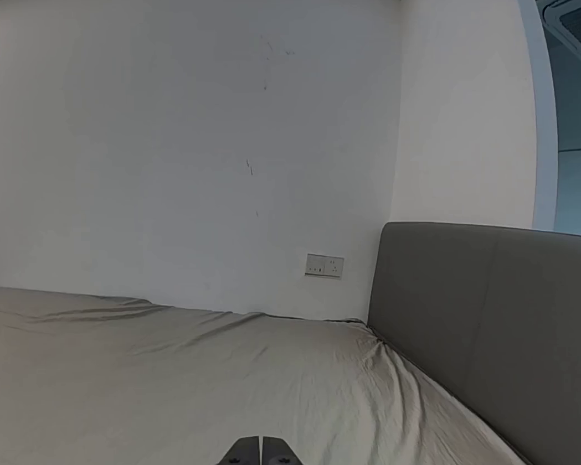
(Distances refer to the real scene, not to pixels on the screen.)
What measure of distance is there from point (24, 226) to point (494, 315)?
1.910 m

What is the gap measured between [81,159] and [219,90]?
705 mm

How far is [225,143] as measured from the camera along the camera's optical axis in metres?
1.362

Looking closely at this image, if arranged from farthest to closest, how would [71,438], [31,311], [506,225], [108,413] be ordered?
[31,311]
[506,225]
[108,413]
[71,438]

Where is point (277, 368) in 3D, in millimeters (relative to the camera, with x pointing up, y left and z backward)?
(-389, 36, -840)

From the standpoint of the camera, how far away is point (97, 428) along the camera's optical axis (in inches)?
16.91

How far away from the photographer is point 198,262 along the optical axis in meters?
1.349

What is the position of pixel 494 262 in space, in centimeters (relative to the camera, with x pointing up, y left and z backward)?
(-5.2, -53.5, -72.0)

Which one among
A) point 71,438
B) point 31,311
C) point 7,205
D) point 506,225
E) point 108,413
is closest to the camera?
point 71,438

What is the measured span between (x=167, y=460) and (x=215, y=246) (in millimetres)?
1024

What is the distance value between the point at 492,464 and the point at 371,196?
3.962 ft

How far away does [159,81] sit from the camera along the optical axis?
1.305m

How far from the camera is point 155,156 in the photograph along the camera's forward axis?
1.310m

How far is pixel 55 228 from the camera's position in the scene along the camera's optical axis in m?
1.223

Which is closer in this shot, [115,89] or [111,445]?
[111,445]

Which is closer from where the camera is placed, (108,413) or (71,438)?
(71,438)

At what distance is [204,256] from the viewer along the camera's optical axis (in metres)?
1.354

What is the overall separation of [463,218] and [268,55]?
111.6 cm

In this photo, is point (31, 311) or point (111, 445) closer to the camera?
point (111, 445)

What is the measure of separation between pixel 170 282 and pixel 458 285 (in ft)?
3.766

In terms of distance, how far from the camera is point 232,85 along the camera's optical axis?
136.1 cm

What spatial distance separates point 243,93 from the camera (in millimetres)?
1371

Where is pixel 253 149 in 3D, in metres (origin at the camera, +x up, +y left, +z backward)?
(0.377, 0.157, -1.384)
